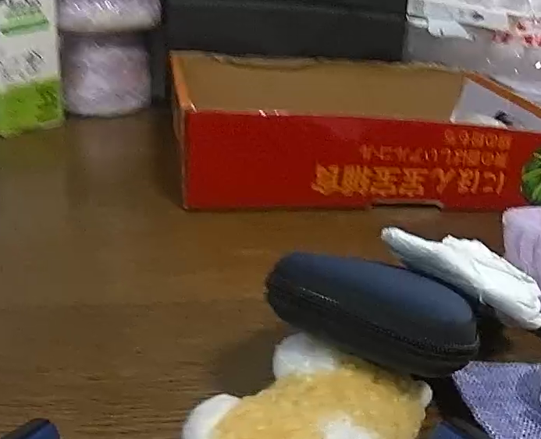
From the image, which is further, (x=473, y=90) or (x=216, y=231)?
(x=473, y=90)

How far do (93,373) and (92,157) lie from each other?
279 millimetres

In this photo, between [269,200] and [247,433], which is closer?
[247,433]

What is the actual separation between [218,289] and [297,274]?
137 millimetres

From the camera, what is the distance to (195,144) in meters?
0.371

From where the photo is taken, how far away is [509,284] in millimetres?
227

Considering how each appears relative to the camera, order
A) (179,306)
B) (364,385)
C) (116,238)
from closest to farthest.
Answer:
(364,385) → (179,306) → (116,238)

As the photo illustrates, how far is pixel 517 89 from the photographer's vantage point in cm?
63.8

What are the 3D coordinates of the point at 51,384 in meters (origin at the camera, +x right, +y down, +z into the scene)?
(-0.095, 0.070, 0.233)

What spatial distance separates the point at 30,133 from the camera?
1.759 ft

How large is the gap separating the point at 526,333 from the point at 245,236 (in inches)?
7.07

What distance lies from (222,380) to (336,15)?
17.85 inches

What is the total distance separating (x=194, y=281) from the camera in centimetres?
31.6

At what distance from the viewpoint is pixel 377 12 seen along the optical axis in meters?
0.589

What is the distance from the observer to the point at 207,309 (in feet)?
0.962

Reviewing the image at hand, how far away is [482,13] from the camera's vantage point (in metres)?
0.587

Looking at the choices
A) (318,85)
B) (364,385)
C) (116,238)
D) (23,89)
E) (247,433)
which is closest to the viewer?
(247,433)

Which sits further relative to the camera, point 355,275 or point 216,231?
point 216,231

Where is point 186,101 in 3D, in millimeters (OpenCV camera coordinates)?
(-55, -78, 376)

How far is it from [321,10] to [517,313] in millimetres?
442

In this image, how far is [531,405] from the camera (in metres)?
0.209

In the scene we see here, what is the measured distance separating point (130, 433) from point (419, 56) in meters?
0.548

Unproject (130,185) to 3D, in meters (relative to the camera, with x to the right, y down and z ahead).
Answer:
(-0.105, -0.027, 0.432)
